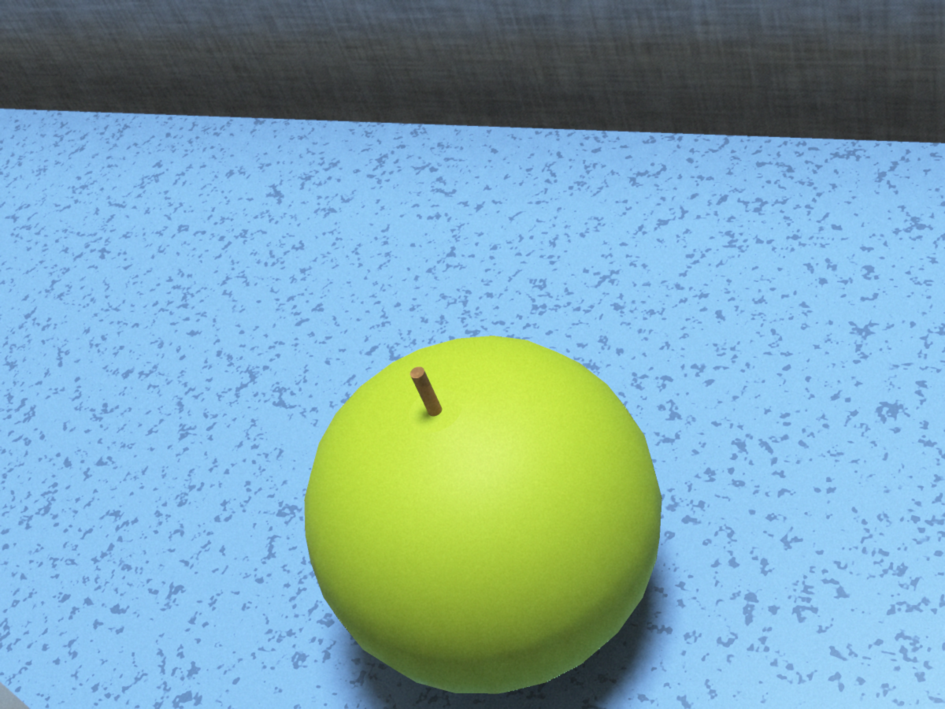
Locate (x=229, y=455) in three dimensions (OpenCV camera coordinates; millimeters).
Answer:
(-59, 24, 316)

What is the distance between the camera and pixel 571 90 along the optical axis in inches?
15.78

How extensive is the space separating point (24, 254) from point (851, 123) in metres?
0.25

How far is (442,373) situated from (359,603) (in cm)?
4.2

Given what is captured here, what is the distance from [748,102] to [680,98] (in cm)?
2.0

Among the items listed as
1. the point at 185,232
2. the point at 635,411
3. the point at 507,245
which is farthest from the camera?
the point at 185,232

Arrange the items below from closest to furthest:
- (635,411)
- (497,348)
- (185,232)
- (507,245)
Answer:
(497,348) → (635,411) → (507,245) → (185,232)

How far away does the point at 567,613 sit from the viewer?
218mm

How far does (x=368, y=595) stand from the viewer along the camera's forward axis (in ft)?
0.72

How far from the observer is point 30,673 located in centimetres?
28.9

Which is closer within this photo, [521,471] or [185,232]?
[521,471]

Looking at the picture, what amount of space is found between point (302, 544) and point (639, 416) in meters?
0.08

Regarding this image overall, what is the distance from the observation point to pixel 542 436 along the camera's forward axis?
0.22 metres

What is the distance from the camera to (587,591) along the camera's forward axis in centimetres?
21.9

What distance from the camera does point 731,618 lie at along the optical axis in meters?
0.25

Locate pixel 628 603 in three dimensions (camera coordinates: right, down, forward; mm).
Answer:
(27, 43, 229)

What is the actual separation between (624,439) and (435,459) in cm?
3.5

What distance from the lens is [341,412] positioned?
239mm

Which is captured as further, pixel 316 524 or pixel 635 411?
pixel 635 411

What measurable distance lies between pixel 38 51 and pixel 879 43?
302 millimetres

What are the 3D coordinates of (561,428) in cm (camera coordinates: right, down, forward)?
(1.5, 1.3, 22.0)

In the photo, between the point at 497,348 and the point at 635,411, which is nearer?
the point at 497,348

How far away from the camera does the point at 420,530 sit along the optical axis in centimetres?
21.4
